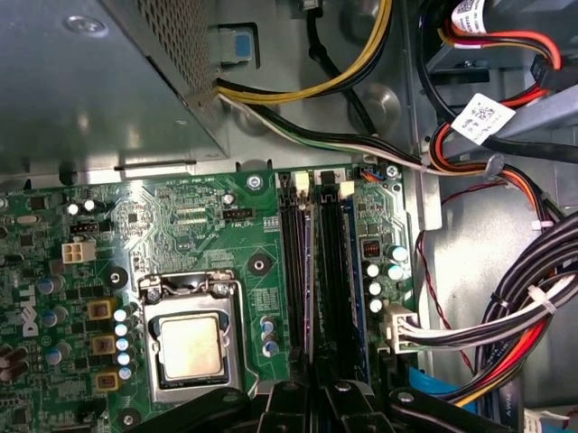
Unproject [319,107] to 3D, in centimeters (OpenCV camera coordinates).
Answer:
(1.8, -6.3, 19.9)

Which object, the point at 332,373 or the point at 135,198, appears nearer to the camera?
the point at 332,373

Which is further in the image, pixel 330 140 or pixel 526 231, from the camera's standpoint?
pixel 526 231

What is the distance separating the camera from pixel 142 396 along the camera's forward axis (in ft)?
0.611

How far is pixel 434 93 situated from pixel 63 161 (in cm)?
16.4

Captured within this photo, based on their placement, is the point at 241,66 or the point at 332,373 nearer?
the point at 332,373

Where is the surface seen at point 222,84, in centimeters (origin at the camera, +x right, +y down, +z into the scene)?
(-3.2, -6.7, 17.4)

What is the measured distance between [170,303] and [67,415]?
0.268 feet

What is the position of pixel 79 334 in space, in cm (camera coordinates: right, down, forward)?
(-10.9, 5.9, 18.5)

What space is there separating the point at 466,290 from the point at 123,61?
206 millimetres

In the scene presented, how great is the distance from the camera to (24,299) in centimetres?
18.4

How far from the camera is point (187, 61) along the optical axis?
11.0 cm

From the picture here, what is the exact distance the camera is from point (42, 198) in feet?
0.605

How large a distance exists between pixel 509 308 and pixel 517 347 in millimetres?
15

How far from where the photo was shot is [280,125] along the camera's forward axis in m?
0.180

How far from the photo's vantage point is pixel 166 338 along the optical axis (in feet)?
0.593

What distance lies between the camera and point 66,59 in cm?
7.0

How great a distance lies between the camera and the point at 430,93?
5.27 inches

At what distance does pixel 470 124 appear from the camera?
0.408ft

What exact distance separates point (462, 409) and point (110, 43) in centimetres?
11.0

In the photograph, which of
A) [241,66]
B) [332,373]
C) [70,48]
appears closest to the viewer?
[70,48]

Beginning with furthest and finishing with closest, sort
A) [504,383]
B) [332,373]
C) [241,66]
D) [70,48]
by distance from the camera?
[241,66] > [504,383] > [332,373] > [70,48]
